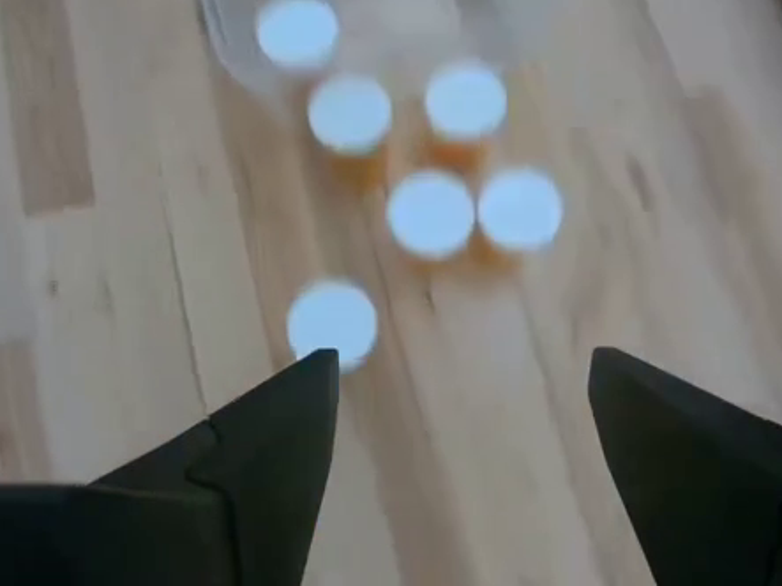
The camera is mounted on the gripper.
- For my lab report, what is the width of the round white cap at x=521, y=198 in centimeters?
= 4.4
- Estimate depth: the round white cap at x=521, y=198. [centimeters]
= 30.1
